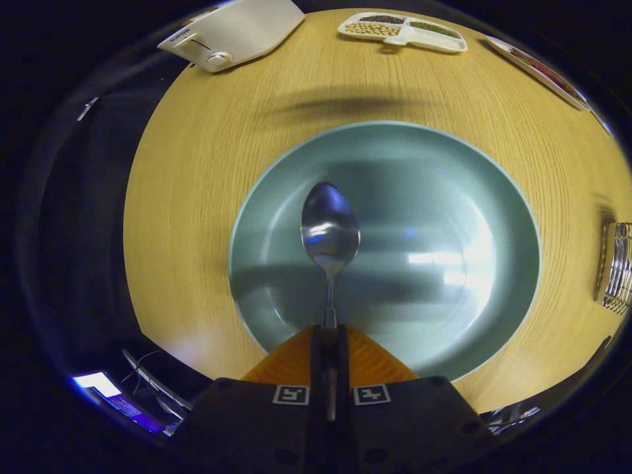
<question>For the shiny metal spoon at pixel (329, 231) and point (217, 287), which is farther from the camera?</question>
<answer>Point (217, 287).</answer>
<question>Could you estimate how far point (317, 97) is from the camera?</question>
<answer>15.6 centimetres.</answer>
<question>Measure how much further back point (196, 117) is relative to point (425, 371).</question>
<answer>9.7 centimetres.</answer>
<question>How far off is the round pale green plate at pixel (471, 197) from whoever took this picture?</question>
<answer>11.2 centimetres.</answer>
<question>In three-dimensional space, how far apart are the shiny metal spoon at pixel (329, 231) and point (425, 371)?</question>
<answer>14.3 centimetres.</answer>
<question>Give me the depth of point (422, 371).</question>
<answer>11.7 centimetres.</answer>
